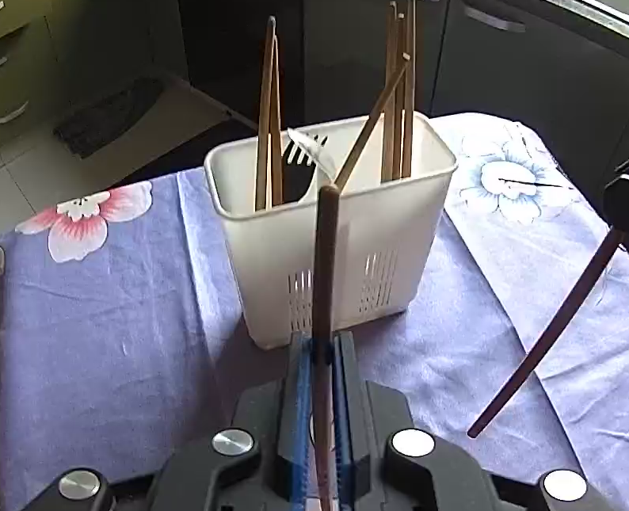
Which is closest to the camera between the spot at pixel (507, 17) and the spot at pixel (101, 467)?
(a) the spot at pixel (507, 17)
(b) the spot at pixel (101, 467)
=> b
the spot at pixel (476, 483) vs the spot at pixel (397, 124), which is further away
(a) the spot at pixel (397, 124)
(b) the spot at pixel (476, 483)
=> a
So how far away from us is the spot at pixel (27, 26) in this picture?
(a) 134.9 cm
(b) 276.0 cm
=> a
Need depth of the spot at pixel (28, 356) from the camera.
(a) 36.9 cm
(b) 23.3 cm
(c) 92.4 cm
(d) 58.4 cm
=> a
